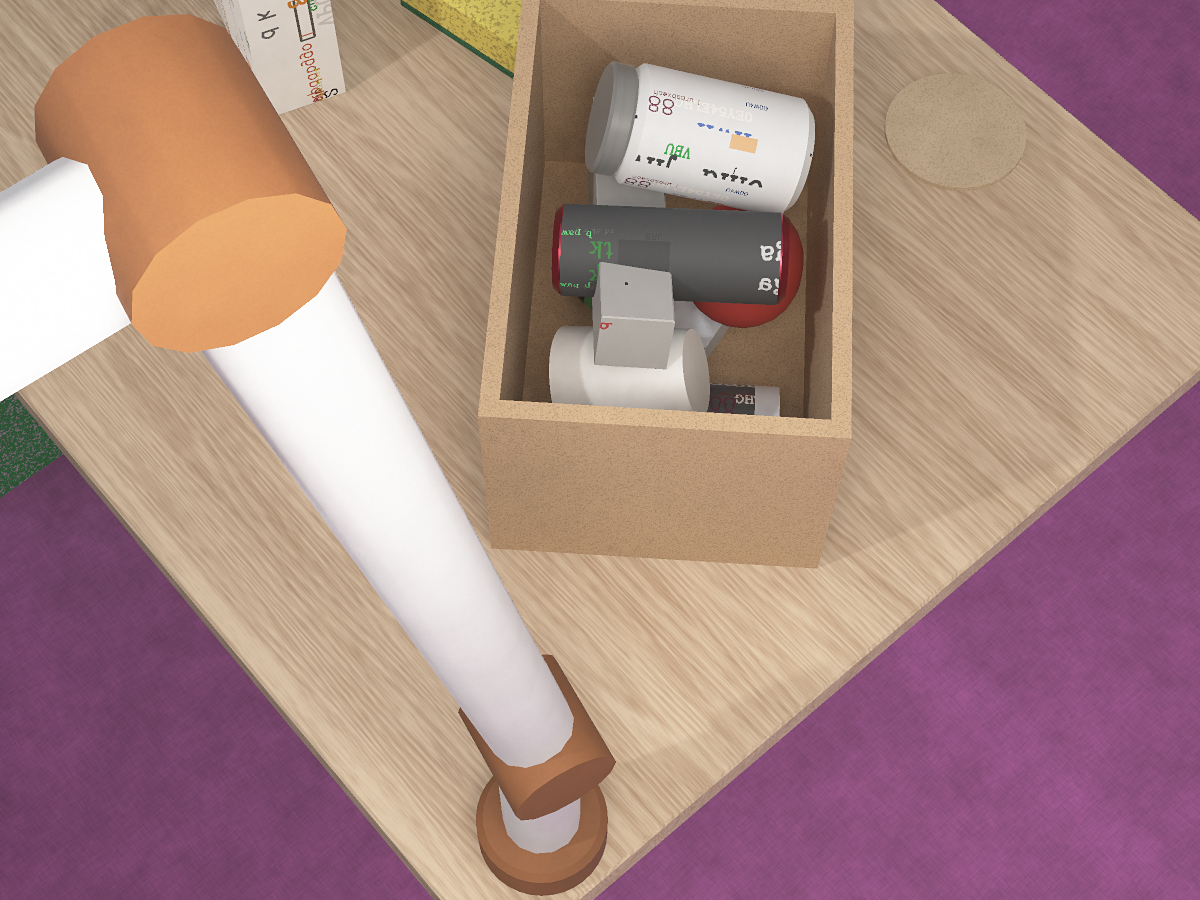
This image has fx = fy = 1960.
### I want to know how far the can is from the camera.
110.3 cm.

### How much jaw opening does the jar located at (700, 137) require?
6.9 cm.

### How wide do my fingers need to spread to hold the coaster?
9.6 cm.

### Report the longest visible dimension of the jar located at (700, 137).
13.1 cm.

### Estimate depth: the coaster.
134.2 cm.

